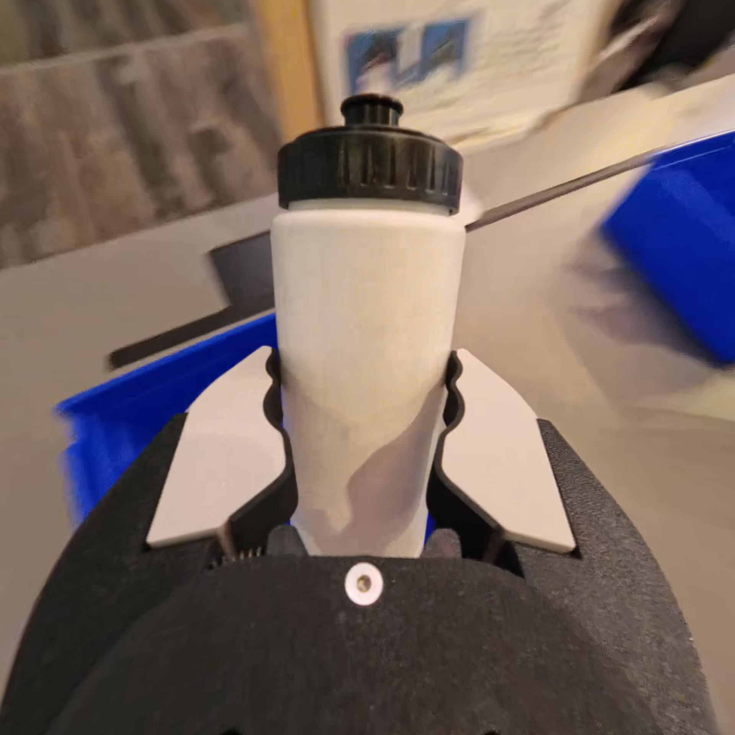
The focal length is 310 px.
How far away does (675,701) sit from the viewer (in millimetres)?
42

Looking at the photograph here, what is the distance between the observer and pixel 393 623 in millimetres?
45

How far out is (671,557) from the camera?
0.318 meters

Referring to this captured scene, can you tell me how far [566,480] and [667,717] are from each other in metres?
0.037

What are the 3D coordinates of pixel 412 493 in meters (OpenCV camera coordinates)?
(0.019, 0.053, 0.130)

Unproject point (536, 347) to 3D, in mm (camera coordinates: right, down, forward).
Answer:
(218, -26, 398)

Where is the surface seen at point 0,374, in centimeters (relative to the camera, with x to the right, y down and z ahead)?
(-38.6, 0.8, 32.4)

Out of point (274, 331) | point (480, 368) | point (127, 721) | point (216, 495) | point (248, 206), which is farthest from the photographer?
point (248, 206)

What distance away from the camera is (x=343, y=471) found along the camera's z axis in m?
0.118

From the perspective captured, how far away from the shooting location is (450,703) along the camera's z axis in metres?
0.038

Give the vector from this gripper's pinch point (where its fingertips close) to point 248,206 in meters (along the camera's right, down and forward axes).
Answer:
(-0.169, -0.223, 0.297)

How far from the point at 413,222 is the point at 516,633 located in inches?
3.54

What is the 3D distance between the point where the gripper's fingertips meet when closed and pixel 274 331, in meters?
0.160

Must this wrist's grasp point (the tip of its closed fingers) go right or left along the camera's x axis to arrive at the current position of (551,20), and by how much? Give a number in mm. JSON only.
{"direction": "right", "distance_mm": 170}

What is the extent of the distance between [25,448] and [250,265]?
11.75 inches

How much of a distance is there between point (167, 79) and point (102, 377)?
2232 mm

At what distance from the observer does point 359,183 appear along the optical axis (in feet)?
0.273

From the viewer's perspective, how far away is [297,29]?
0.698 ft

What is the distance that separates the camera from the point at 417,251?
0.090 m

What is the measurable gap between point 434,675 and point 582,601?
0.095 ft

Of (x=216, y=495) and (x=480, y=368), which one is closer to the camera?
(x=216, y=495)

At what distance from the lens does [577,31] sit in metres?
0.301

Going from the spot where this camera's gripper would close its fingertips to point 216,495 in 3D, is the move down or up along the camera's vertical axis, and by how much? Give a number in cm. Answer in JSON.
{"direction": "down", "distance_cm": 3.5}

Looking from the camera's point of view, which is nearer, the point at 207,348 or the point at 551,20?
the point at 207,348

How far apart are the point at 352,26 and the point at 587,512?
0.325 meters

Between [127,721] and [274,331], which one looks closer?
[127,721]

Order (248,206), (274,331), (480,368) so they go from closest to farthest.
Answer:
(480,368) < (274,331) < (248,206)
